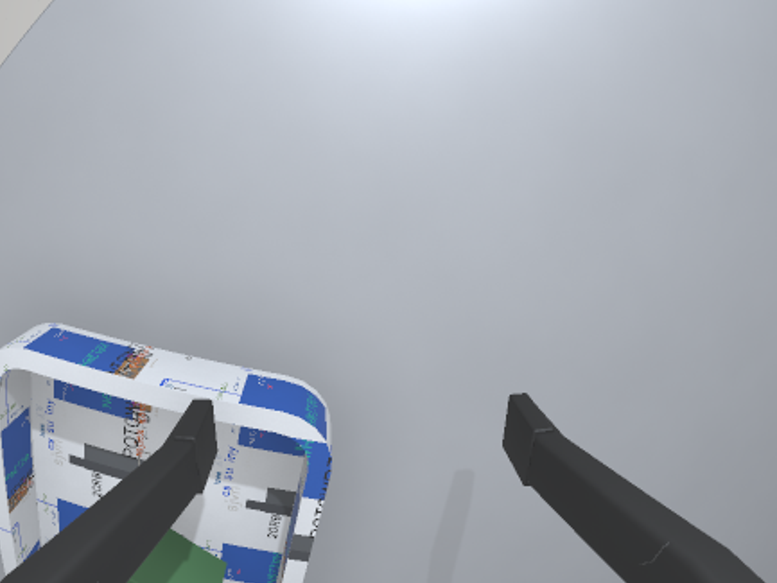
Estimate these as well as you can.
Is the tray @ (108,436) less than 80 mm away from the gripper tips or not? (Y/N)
N.
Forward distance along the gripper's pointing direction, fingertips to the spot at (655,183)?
Approximately 35 mm.
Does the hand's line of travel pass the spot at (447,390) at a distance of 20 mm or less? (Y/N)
N.
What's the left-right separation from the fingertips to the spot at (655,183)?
121 mm right.
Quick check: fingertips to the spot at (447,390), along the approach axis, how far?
Approximately 32 mm.
